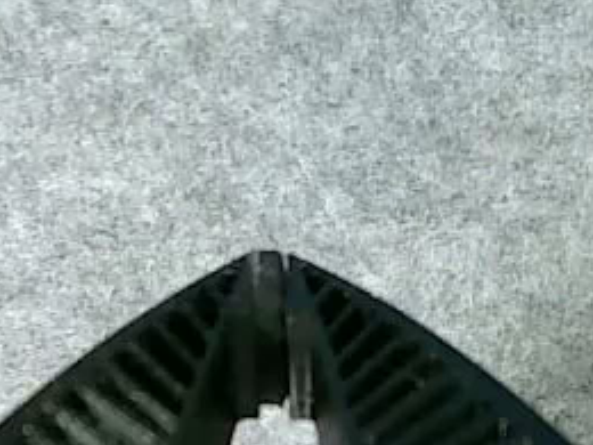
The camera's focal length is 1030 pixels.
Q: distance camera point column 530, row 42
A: 206 mm
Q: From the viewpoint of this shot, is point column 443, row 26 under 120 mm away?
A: No
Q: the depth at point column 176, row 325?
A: 118 mm
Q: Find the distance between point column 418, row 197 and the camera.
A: 221 mm
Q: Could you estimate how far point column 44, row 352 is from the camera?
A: 241 mm
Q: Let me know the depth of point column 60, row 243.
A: 231 mm
